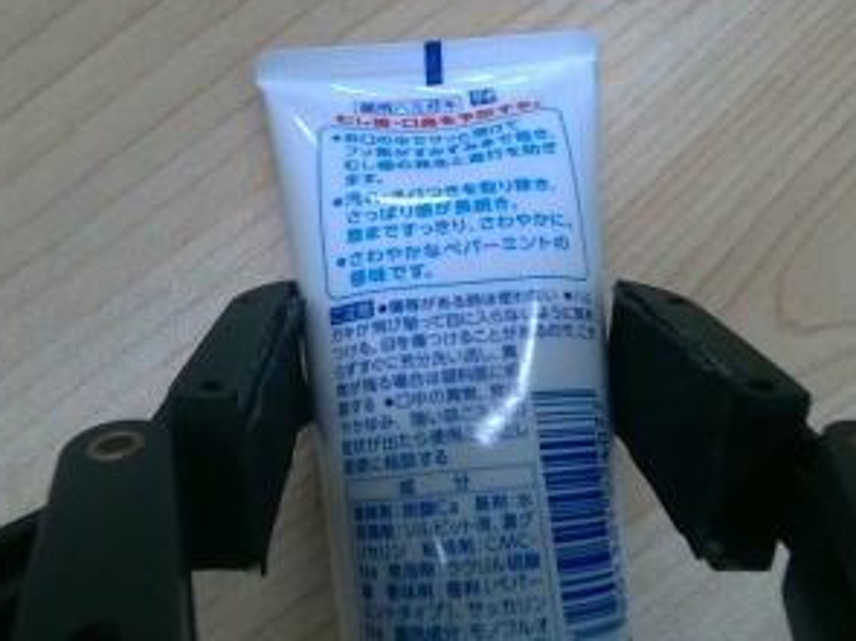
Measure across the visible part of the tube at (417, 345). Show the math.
True size ≈ 4.1 cm
Endpoints: (309, 352), (605, 335)
Size in pixels = √((605 - 309)² + (352 - 335)²) = 296 px
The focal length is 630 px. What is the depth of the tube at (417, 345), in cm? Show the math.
Depth = focal length · true size / size in pixels = 630 · 4.1 / 296 = 8.7 cm
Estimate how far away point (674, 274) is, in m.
0.117
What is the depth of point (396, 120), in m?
0.093
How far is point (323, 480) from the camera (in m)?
0.087
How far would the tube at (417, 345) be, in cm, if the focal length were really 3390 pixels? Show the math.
Depth = focal length · true size / size in pixels = 3390 · 4.1 / 296 = 47.0 cm
